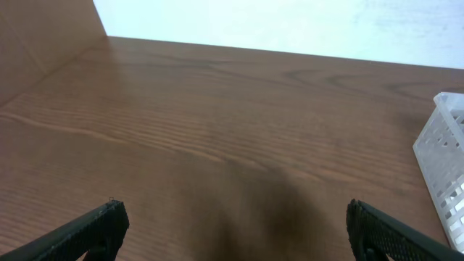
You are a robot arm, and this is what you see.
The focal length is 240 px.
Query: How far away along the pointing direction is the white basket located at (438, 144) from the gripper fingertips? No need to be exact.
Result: 18 centimeters
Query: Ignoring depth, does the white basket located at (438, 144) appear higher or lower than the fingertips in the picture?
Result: higher
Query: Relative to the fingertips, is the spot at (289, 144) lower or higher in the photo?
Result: higher
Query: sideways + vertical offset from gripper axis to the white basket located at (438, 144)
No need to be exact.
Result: right: 25 centimeters and down: 7 centimeters
